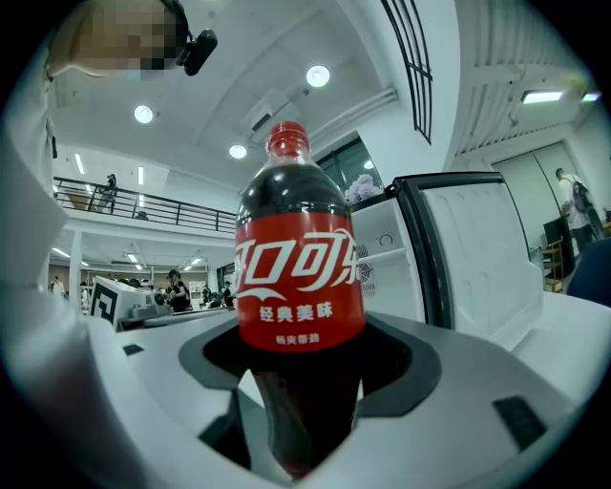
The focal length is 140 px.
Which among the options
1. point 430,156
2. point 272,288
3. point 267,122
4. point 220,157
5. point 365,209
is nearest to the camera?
point 272,288

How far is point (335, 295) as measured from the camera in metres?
0.06

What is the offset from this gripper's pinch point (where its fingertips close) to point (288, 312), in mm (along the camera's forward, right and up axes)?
(-50, 0, 23)

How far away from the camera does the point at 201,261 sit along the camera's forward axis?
5446 mm

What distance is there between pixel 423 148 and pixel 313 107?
295.5 centimetres

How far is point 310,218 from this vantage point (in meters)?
0.07

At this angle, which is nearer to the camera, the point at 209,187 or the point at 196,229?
the point at 196,229

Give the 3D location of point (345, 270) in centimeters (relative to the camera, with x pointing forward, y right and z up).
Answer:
(7.0, 2.0, -1.5)

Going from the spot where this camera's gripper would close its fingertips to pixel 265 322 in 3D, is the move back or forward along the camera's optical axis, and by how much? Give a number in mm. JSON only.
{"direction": "back", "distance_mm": 49}

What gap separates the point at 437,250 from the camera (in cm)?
20.3

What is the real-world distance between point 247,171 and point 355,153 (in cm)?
378.9

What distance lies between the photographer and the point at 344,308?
0.07 m

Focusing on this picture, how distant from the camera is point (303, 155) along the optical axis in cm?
9.5

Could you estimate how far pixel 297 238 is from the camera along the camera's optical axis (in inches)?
2.47

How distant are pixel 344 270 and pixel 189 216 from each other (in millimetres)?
5061

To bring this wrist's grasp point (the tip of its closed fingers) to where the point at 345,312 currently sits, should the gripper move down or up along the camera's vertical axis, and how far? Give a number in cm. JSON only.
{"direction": "up", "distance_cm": 1.8}

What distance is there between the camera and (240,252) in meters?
0.07

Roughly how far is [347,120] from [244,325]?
4713 millimetres

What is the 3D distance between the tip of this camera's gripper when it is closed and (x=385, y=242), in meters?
0.48

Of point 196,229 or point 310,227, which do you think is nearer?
point 310,227

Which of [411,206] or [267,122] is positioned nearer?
[411,206]

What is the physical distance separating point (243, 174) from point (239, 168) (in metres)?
0.35

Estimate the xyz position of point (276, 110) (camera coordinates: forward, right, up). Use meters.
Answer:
(2.965, -0.767, 3.429)

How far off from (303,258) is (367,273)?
51.3cm

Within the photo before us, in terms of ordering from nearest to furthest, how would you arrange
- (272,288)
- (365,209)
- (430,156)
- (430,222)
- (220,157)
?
(272,288), (430,222), (365,209), (430,156), (220,157)

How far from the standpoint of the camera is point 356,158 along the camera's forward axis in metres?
3.52

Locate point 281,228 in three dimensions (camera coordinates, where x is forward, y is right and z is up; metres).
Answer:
(0.063, -0.011, 0.005)
